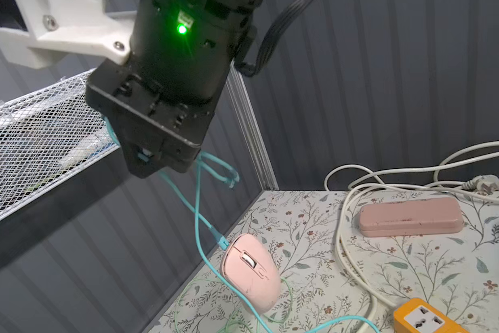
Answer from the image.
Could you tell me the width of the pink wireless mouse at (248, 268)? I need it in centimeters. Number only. 5
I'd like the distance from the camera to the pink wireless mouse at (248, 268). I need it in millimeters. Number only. 304
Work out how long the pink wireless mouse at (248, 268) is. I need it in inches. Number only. 3
